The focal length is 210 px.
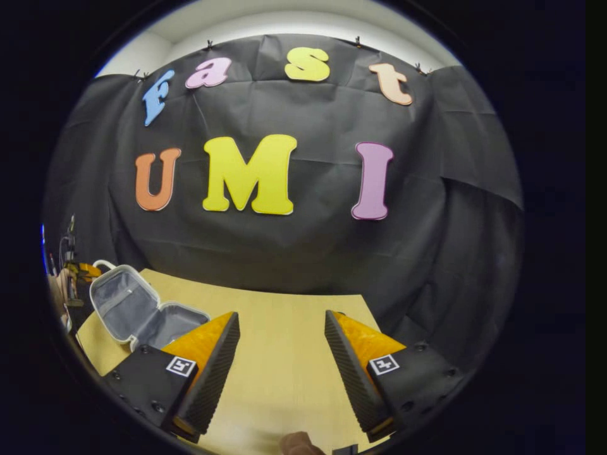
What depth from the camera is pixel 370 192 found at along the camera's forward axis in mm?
703

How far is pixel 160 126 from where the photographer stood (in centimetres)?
64.1

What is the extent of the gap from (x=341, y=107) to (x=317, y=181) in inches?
13.38

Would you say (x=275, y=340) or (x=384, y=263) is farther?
(x=384, y=263)

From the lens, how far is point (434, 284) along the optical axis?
0.831 m

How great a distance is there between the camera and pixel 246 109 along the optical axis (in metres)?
0.633

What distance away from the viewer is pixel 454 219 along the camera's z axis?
750 millimetres

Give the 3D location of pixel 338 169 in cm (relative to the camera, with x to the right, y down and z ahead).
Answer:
(12.3, -22.7, 68.0)

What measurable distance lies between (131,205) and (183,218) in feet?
1.068

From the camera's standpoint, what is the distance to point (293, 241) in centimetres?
73.0

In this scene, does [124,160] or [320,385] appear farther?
[124,160]

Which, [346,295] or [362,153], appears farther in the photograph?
[346,295]

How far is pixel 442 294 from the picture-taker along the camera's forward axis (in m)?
0.779

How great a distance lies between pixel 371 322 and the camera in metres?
0.668

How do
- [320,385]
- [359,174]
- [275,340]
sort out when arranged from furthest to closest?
1. [359,174]
2. [275,340]
3. [320,385]

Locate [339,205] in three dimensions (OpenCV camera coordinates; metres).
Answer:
(0.123, -0.089, 0.703)

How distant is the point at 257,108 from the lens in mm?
633

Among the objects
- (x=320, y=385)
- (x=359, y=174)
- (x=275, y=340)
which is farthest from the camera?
(x=359, y=174)

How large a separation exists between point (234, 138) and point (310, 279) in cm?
66.8

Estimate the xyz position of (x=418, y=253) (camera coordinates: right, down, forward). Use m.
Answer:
(0.490, 0.108, 0.783)

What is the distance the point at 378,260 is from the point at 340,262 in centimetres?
16.0

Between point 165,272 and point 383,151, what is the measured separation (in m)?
1.073

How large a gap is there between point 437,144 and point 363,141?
1.241 ft
